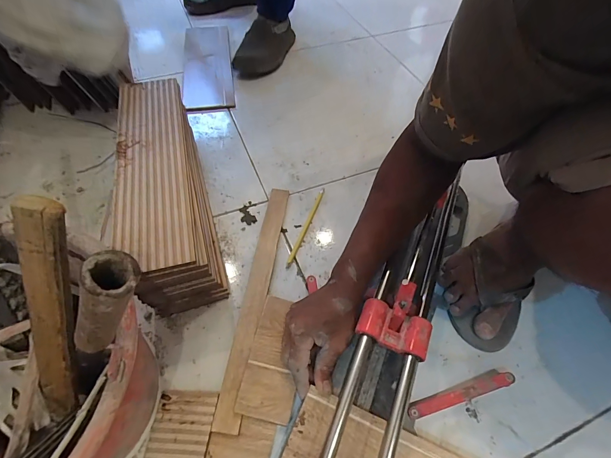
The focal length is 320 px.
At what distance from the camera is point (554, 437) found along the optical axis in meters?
0.408

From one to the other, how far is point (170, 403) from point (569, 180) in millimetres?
475

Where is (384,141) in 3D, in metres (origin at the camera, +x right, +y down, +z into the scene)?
(0.174, -0.194, 0.714)

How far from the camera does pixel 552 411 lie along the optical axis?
1.391 feet

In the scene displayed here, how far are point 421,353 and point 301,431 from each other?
0.549 feet

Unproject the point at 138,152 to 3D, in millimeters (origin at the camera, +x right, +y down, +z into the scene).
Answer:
(-254, -116, 488)

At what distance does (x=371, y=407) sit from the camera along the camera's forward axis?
39.9cm

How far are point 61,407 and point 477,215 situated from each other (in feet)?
2.209

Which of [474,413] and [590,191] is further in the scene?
[474,413]

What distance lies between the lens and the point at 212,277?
43.9cm

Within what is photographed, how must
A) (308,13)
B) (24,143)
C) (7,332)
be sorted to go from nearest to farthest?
(7,332) < (24,143) < (308,13)

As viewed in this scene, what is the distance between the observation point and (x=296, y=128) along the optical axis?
0.756 m

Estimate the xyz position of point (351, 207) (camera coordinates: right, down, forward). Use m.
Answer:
(0.086, -0.041, 0.606)

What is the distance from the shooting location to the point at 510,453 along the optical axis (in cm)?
39.7

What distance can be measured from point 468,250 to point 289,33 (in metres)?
0.799

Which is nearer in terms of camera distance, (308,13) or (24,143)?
(24,143)

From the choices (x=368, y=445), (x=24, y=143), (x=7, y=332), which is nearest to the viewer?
(x=7, y=332)

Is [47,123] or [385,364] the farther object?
[47,123]

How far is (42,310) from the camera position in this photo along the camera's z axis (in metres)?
0.230

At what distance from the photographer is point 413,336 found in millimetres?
382

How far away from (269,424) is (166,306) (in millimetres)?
211

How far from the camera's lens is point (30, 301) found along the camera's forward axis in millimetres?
226

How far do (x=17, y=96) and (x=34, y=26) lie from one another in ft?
1.229
